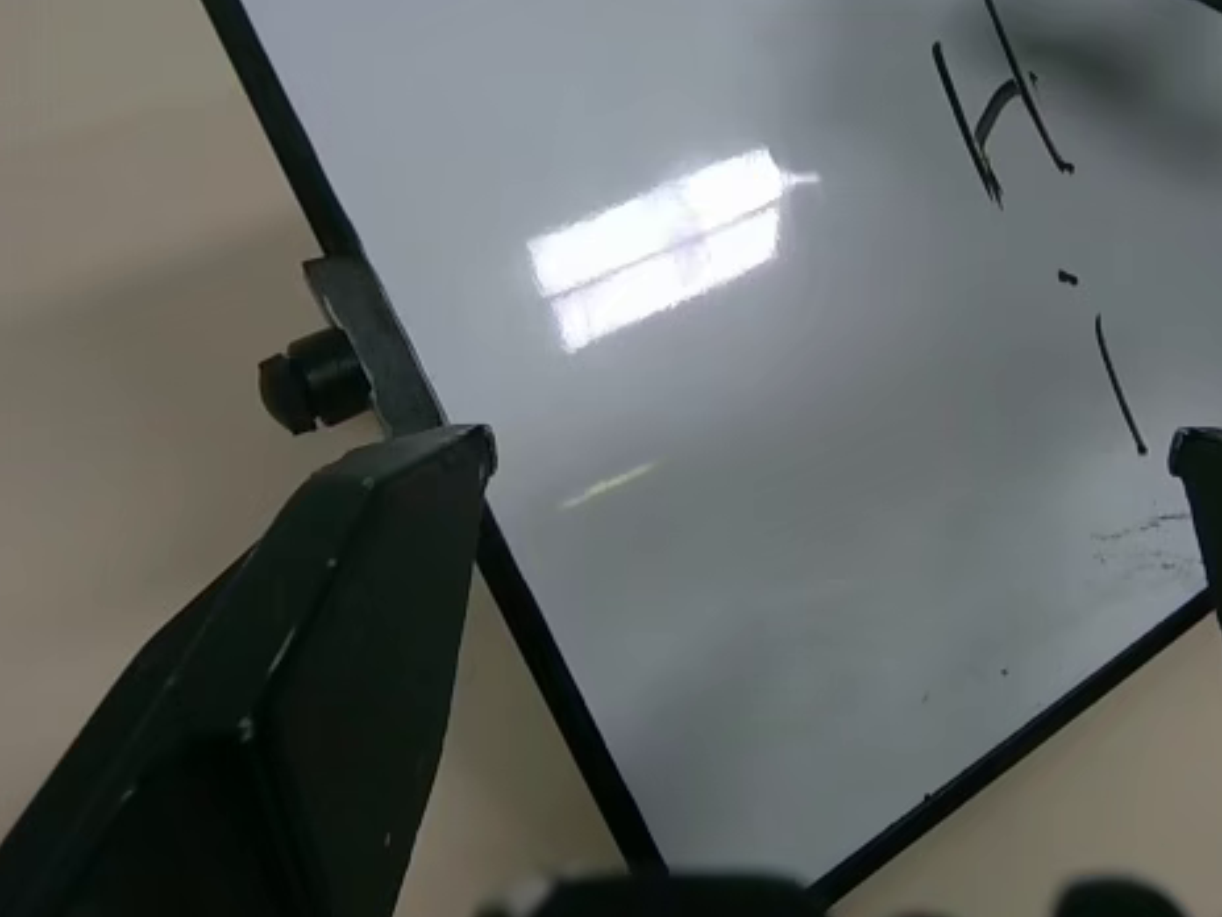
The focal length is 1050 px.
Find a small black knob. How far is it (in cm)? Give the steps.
Pixel: (317, 383)
Edge pixels: (266, 408), (360, 361)
Size in the image = sqrt((360 - 266)^2 + (408 - 361)^2) = 105 px
Real size: about 1.3 cm
Distance = focal length * real size / size in the image = 1050 * 1.3 / 105 = 13.0 cm
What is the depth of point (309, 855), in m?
0.064
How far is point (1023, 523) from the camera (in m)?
0.179
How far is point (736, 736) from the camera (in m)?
0.153
